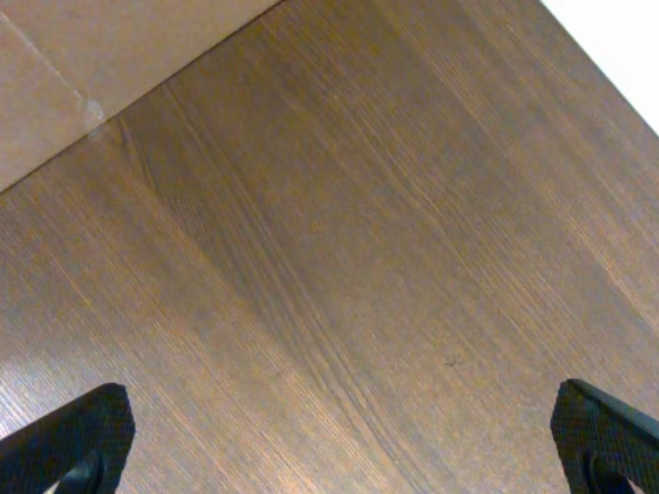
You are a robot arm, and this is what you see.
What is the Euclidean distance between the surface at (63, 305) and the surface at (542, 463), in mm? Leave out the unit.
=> 430
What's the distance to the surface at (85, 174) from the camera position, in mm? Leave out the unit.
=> 383
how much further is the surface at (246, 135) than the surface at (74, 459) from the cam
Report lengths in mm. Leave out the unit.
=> 324
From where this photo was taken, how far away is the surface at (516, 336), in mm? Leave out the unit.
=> 400
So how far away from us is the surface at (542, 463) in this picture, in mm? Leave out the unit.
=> 386
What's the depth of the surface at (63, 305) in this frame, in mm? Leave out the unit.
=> 367
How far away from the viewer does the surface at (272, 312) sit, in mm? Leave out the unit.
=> 381
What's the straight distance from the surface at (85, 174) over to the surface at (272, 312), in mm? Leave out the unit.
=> 196
